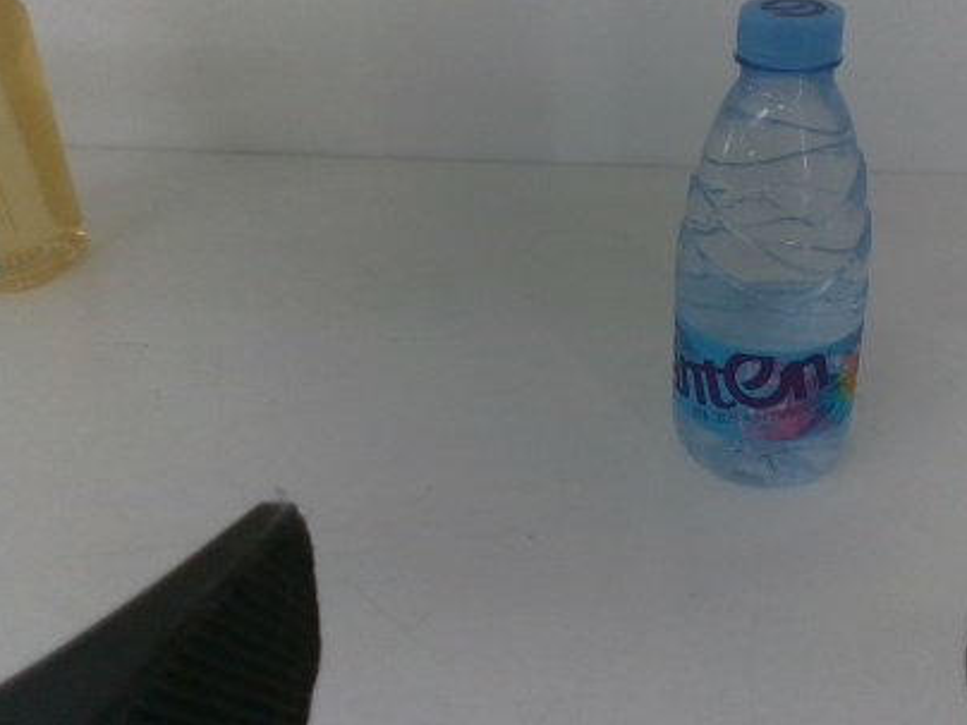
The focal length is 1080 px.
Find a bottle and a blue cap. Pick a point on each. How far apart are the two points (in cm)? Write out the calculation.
Bottle: pixel (771, 259), depth ≈ 34.1 cm
Blue cap: pixel (788, 22), depth ≈ 31.3 cm
Difference across the image ≈ 6.7 cm
Depth difference = 34.1 − 31.3 = 2.8 cm
Distance = √(difference across the image² + depth difference²) = √(6.7² + 2.8²) = 7.3 cm
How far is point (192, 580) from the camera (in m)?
0.10
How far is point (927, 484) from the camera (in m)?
0.38
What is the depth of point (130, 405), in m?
0.43
